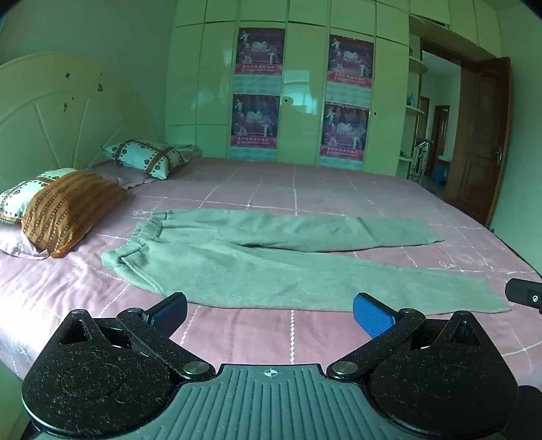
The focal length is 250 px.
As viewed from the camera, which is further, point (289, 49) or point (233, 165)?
point (289, 49)

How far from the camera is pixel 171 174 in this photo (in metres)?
1.145

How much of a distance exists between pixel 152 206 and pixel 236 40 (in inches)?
69.40

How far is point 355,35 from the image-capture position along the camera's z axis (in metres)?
1.577

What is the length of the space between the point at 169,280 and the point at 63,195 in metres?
0.448

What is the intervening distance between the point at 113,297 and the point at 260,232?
0.396 metres

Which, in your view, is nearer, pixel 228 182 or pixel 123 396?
pixel 123 396

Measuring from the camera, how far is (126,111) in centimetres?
132.6

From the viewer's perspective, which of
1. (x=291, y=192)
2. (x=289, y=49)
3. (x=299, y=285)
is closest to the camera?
(x=299, y=285)

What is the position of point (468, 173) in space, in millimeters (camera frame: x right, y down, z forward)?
(2236, -693, 2230)

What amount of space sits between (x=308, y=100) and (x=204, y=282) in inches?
75.09

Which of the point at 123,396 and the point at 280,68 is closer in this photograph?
the point at 123,396

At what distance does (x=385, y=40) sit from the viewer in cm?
156.5

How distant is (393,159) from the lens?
2045 millimetres

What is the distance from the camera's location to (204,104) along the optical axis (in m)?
1.927

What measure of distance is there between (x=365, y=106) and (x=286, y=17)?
1026mm

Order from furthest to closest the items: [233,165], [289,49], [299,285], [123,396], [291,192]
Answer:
[289,49] > [233,165] > [291,192] > [299,285] > [123,396]

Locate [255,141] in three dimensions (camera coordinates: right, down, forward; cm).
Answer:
(-13.4, -78.3, 205.9)

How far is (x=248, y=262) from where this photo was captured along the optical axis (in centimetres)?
53.3

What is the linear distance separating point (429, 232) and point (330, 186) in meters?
0.523

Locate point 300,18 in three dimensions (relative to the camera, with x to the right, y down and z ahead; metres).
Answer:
(0.240, -1.786, 1.549)

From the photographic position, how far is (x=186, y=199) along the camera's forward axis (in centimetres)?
85.3

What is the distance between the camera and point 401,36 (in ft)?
4.980
